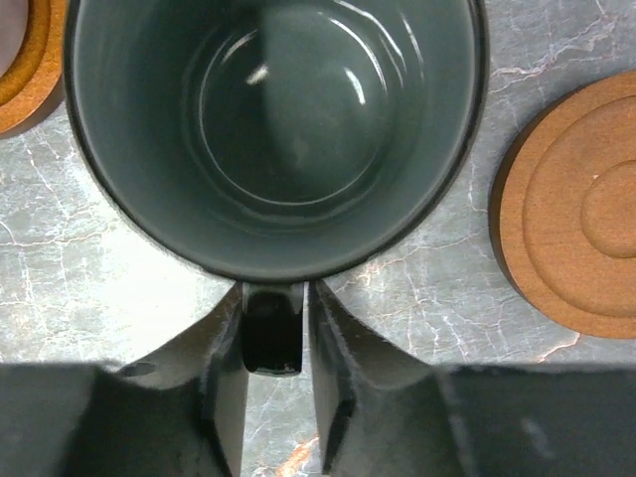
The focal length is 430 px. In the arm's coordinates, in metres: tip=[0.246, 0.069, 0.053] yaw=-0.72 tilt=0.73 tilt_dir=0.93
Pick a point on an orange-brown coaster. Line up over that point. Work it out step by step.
Orange-brown coaster: at (598, 203)
Going straight down, the gripper lands at: (280, 288)
Error right in the picture ≈ 0.129 m
Error up in the picture ≈ 0.027 m
Picture right, in the arm's axes = (cos(yaw), sin(yaw)) = (cos(-0.72), sin(-0.72)) = (0.752, -0.659)
Picture up, in the arm's axes = (-sin(yaw), cos(yaw)) = (0.659, 0.752)
Move = error right × picture right + error up × picture up = 0.129 × (0.752, -0.659) + 0.027 × (0.659, 0.752) = (0.115, -0.065) m
New position = tip + move = (0.246, 0.069) + (0.115, -0.065) = (0.361, 0.004) m
Distance to move = √(0.115² + (-0.065)²) = 0.132 m
Already lined up (within 0.02 m)? 0.132 ≥ 0.02, so no
